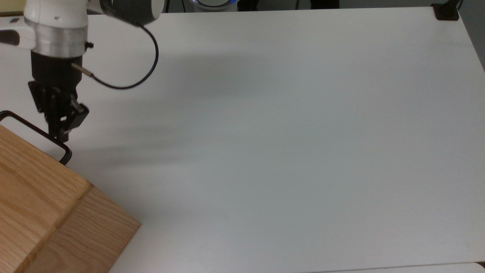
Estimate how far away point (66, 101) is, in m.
0.565
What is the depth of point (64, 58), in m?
0.532
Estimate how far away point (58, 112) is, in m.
0.583
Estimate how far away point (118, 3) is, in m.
0.537
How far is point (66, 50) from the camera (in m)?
0.515
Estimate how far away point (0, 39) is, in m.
0.493
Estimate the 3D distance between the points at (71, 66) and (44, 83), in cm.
4.9
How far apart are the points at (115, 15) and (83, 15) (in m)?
0.063
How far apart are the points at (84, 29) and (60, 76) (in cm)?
8.5
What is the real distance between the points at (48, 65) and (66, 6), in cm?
9.8
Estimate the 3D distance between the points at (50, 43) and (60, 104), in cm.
11.4
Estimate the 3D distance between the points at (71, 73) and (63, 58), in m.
0.026
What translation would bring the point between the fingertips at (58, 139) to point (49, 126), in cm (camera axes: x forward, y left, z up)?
-2.0, 0.4, 2.4
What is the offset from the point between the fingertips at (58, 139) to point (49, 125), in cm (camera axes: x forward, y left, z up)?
-2.1, 0.5, 2.6
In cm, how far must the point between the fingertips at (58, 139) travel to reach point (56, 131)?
3.5
